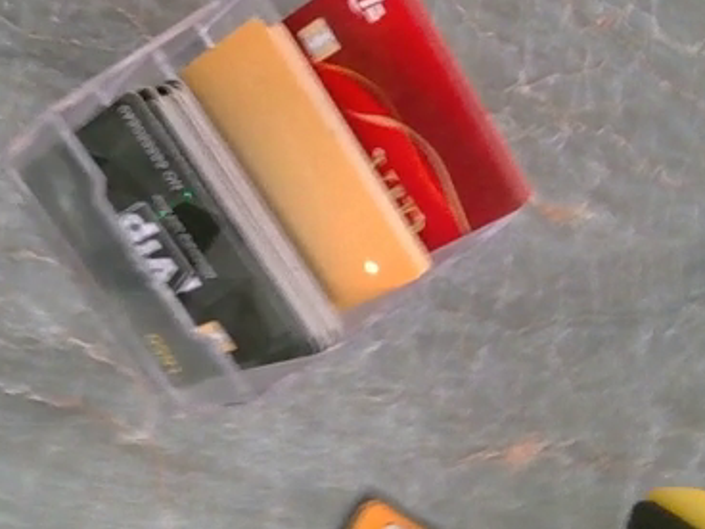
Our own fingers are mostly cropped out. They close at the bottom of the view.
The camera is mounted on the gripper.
- Tell me the end-effector-frame translation to the card near (378, 54).
- 1 inch right / 1 inch up / 6 inches forward
